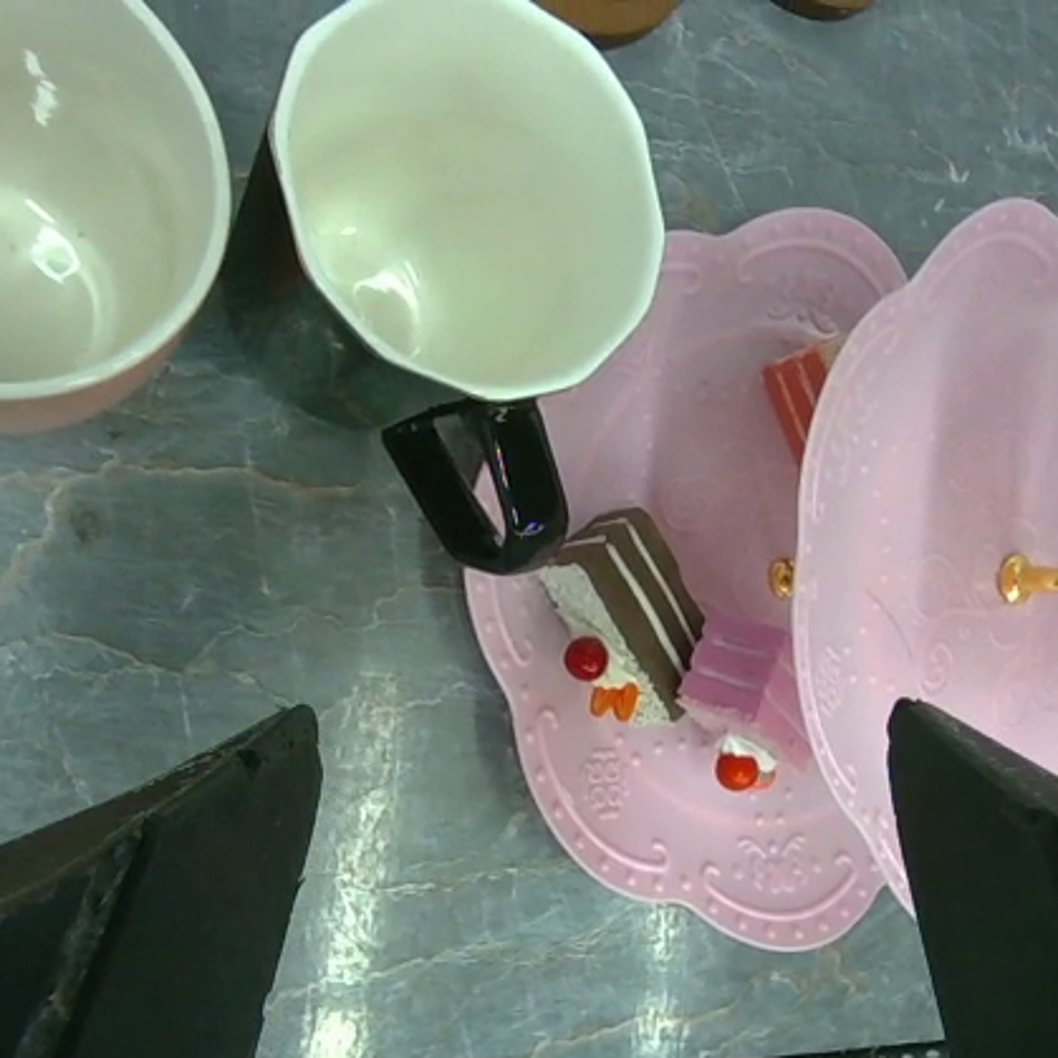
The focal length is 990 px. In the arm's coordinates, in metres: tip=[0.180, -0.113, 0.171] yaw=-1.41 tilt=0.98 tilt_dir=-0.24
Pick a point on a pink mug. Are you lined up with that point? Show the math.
Pink mug: pixel (11, 162)
Spot straight below the gripper: (326, 681)
Offset right in the picture ≈ -0.080 m
Offset up in the picture ≈ 0.129 m
Picture right, in the arm's axes = (cos(yaw), sin(yaw)) = (cos(-1.41), sin(-1.41)) = (0.160, -0.987)
Picture up, in the arm's axes = (-sin(yaw), cos(yaw)) = (0.987, 0.160)
Move = offset right * picture right + offset up * picture up = -0.080 * (0.160, -0.987) + 0.129 * (0.987, 0.160) = (0.115, 0.100) m
Target = tip + move = (0.180, -0.113) + (0.115, 0.100) = (0.295, -0.013) m
Length of the move = sqrt(0.115^2 + 0.100^2) = 0.152 m
Lined up (within 0.02 m)? 0.152 >= 0.02, so no
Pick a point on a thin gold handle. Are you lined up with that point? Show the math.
Thin gold handle: pixel (1021, 579)
Spot straight below the gripper: (326, 681)
Offset right in the picture ≈ 0.170 m
Offset up in the picture ≈ 0.029 m
Picture right, in the arm's axes = (cos(yaw), sin(yaw)) = (cos(-1.41), sin(-1.41)) = (0.160, -0.987)
Picture up, in the arm's axes = (-sin(yaw), cos(yaw)) = (0.987, 0.160)
Move = offset right * picture right + offset up * picture up = 0.170 * (0.160, -0.987) + 0.029 * (0.987, 0.160) = (0.056, -0.163) m
Target = tip + move = (0.180, -0.113) + (0.056, -0.163) = (0.236, -0.276) m
Length of the move = sqrt(0.056^2 + (-0.163)^2) = 0.172 m
Lined up (within 0.02 m)? 0.172 >= 0.02, so no
